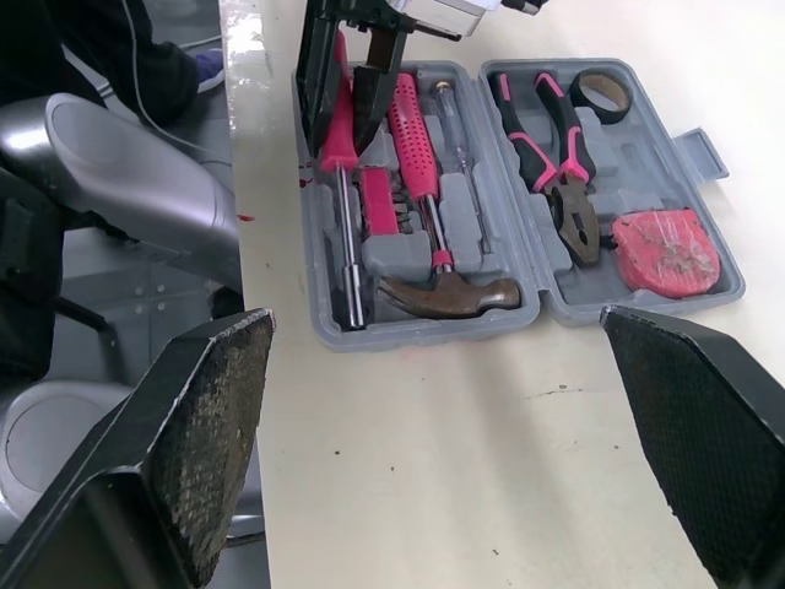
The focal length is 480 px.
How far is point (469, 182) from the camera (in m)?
0.29
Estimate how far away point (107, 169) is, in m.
0.37
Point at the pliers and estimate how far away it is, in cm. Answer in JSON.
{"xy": [574, 219], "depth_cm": 27.9}
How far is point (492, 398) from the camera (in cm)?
24.6
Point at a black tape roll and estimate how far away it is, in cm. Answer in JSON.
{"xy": [601, 92], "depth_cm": 32.8}
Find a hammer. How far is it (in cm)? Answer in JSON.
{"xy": [448, 296], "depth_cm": 25.0}
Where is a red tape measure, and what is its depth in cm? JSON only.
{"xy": [669, 252], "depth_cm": 27.4}
